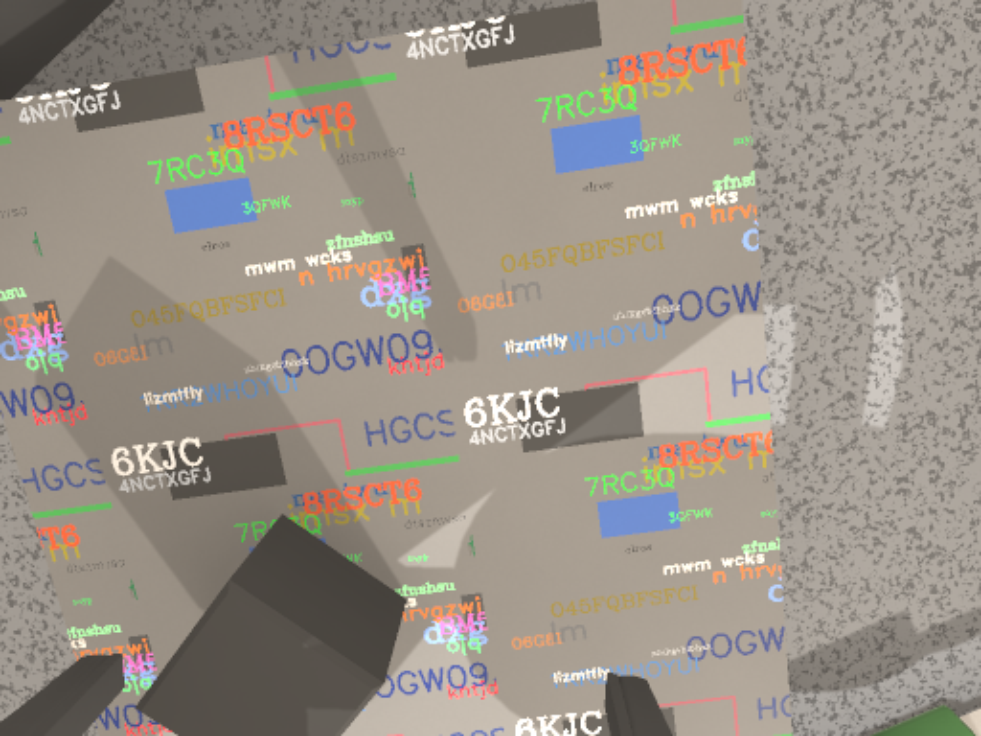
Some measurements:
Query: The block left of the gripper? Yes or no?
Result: yes
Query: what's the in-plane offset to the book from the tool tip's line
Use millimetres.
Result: 6 mm to the right and 48 mm up.
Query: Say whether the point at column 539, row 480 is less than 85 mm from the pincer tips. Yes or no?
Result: yes
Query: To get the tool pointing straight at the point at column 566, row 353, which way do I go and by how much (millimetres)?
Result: It needs 34 mm to the right and 50 mm up.
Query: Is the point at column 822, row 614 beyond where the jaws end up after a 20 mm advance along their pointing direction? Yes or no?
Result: yes
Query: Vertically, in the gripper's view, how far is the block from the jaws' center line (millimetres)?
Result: 6 mm up relative to the gripper axis.
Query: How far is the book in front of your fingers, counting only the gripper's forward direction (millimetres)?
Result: Looks like 26 mm.
